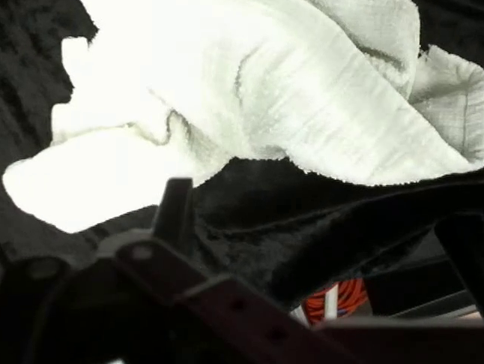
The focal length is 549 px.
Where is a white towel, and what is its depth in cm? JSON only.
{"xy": [243, 52], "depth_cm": 28.7}
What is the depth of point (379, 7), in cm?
28.6
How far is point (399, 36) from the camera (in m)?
0.285
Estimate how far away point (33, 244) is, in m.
0.384
